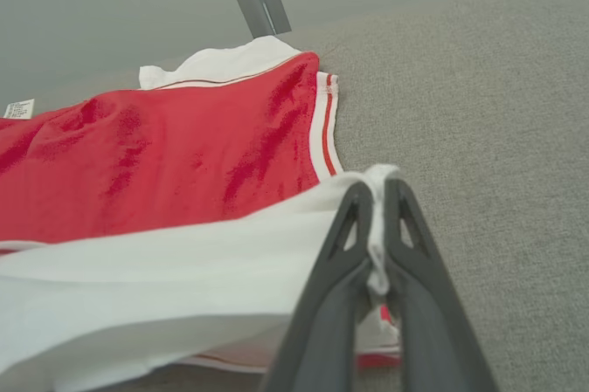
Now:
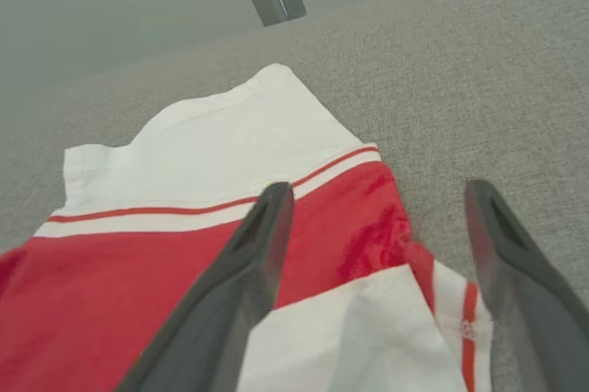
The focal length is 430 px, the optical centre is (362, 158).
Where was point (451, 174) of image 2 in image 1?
[367, 121]
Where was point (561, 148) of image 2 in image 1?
[435, 106]
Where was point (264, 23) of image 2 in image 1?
[255, 39]
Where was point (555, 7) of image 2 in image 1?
[456, 25]
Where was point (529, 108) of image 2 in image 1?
[422, 85]
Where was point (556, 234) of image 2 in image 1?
[420, 148]
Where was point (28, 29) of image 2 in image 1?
[49, 37]
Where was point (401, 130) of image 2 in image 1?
[341, 99]
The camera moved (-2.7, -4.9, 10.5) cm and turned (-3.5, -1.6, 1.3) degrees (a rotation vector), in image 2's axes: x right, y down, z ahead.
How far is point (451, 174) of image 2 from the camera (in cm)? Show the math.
Match in image 1: (367, 121)
Lens distortion: small
With the camera's turn undone = (367, 121) rotated by (3.5, 1.6, -1.3) degrees = (378, 94)
Shift in y = 94 − 174 = -80 px
Pixels from centre = 94 − 158 = -64 px
Depth = (focal length × move down − pixels from centre × move ahead) ÷ shift = (430 × (-4.9) − (-64) × 10.5) ÷ (-80) = (-2107 − (-672)) ÷ (-80) = -1435 ÷ (-80) = 17.9 cm
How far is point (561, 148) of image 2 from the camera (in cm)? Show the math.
Match in image 1: (435, 106)
Lens distortion: small
With the camera's turn undone = (435, 106) rotated by (3.5, 1.6, -1.3) degrees = (447, 77)
Shift in x = 447 − 561 = -114 px
Pixels from centre = 447 − 362 = 85 px
Depth = (focal length × move right − pixels from centre × move ahead) ÷ shift = (430 × (-2.7) − 85 × 10.5) ÷ (-114) = (-1161 − 892.5) ÷ (-114) = -2053.5 ÷ (-114) = 18.0 cm
